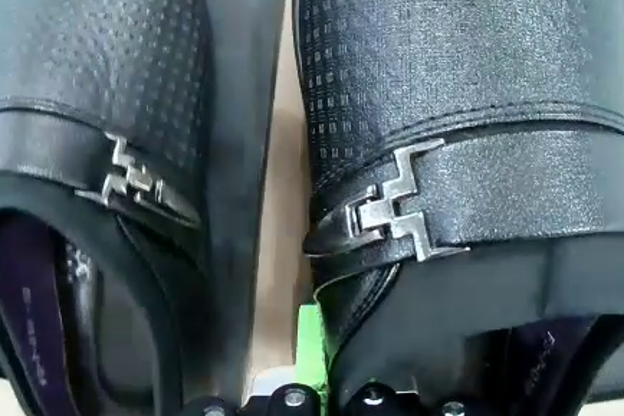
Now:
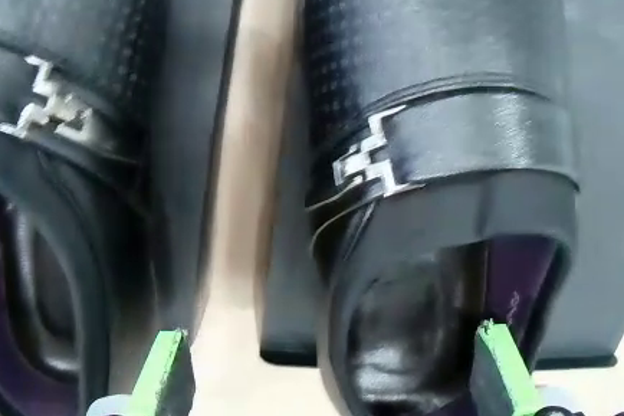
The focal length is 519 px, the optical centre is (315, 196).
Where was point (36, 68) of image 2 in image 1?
[113, 142]
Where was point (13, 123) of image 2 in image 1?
[97, 190]
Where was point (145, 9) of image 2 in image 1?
[199, 92]
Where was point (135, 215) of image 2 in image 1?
[199, 278]
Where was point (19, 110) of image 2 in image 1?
[101, 179]
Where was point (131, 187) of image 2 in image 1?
[196, 253]
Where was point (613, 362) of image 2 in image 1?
out of view
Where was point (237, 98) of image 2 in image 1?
[269, 175]
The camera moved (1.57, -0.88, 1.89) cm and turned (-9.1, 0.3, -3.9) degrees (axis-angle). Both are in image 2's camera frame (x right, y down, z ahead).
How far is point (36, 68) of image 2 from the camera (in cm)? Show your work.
Match in image 1: (113, 142)
Lens distortion: too large to triangulate
Estimated depth: about 12.6 cm
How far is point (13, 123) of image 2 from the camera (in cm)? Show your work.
Match in image 1: (97, 190)
Lens distortion: too large to triangulate
Estimated depth: about 11.9 cm
